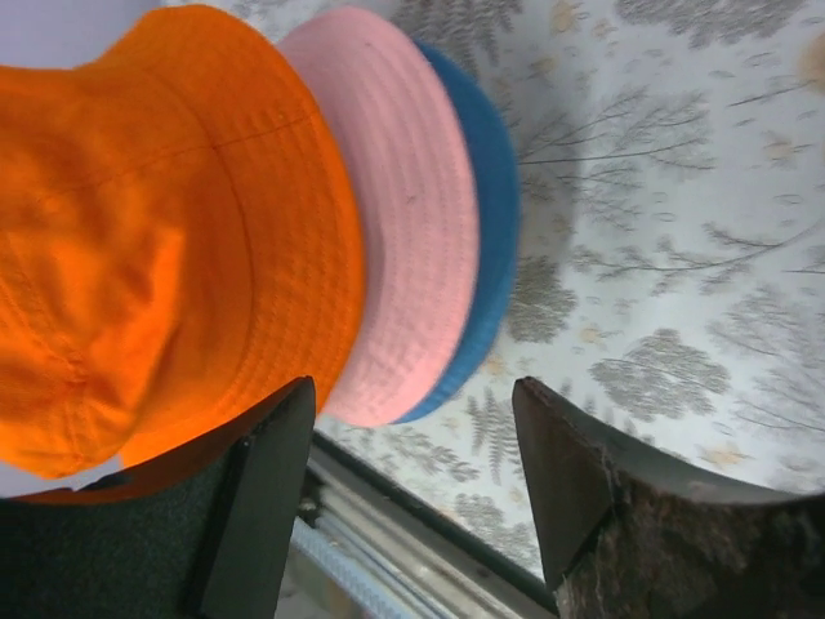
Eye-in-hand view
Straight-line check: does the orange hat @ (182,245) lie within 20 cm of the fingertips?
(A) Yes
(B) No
(A)
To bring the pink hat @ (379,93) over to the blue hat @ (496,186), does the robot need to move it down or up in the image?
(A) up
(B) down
(B)
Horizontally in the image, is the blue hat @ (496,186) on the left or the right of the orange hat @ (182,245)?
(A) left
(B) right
(B)
